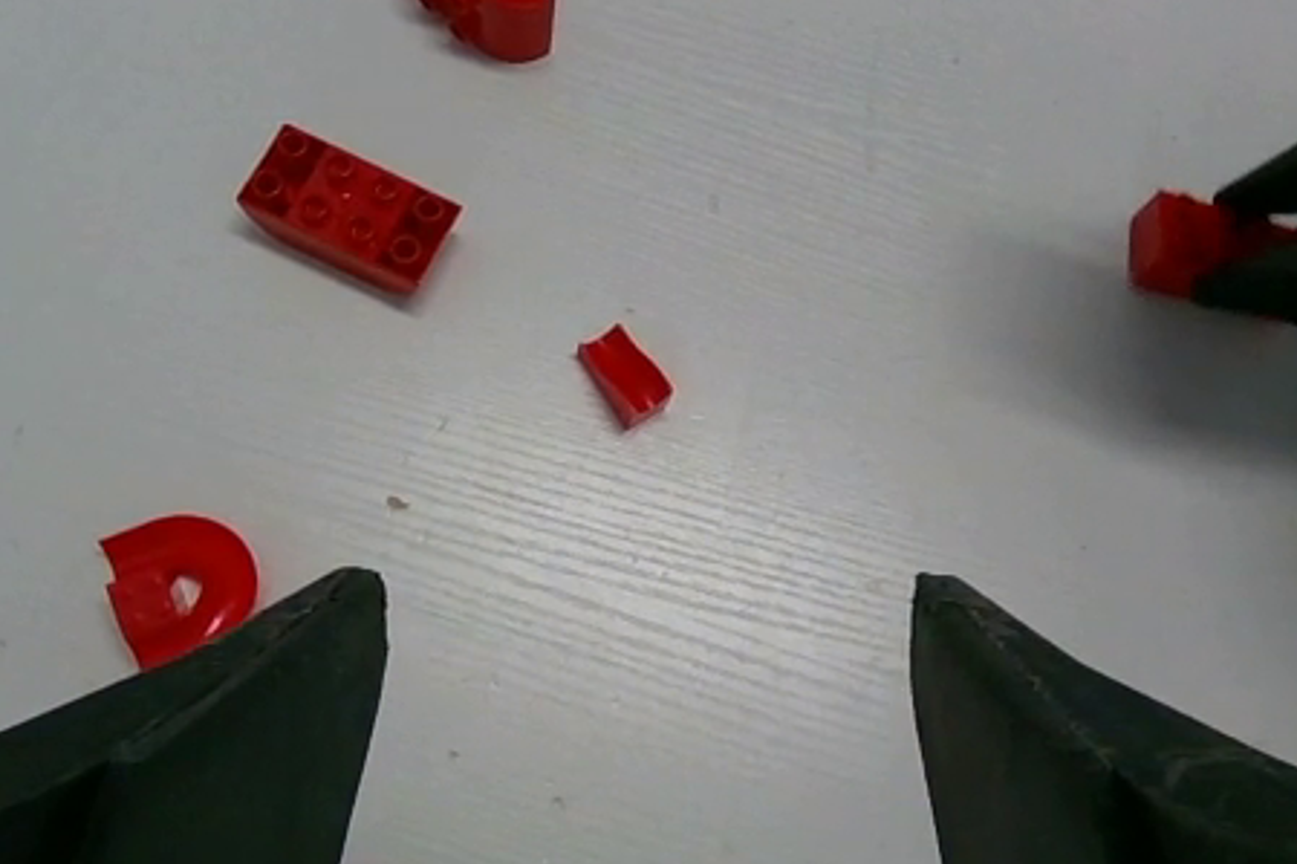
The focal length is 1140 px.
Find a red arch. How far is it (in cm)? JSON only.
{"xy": [177, 585], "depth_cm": 33.3}
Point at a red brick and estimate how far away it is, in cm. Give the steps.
Location: (348, 209)
Opposite edges: (254, 168), (436, 255)
Size in the image = sqrt((436 - 254)^2 + (255 - 168)^2) = 202 px
Actual size: about 6.3 cm
Distance from the camera = focal length * actual size / size in the image = 1140 * 6.3 / 202 = 35.6 cm
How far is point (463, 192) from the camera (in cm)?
38.9
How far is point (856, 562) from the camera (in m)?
0.379
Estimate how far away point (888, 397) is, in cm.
39.7
